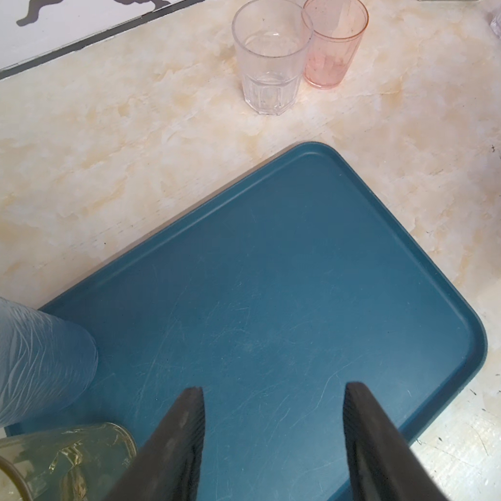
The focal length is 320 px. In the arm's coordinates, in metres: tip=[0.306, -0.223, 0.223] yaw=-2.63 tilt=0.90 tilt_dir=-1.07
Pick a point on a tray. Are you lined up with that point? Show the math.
Tray: at (283, 295)
Going straight down, the gripper lands at: (265, 390)
Error right in the picture ≈ 0.018 m
Error up in the picture ≈ 0.077 m
Picture right, in the arm's axes = (cos(yaw), sin(yaw)) = (cos(-2.63), sin(-2.63)) = (-0.872, -0.490)
Picture up, in the arm's axes = (-sin(yaw), cos(yaw)) = (0.490, -0.872)
Move = error right · picture right + error up · picture up = 0.018 · (-0.872, -0.490) + 0.077 · (0.490, -0.872) = (0.022, -0.076) m
Target = tip + move = (0.306, -0.223) + (0.022, -0.076) = (0.328, -0.299) m
Distance to move = √(0.022² + (-0.076)²) = 0.079 m
Lined up (within 0.02 m)? 0.079 ≥ 0.02, so no
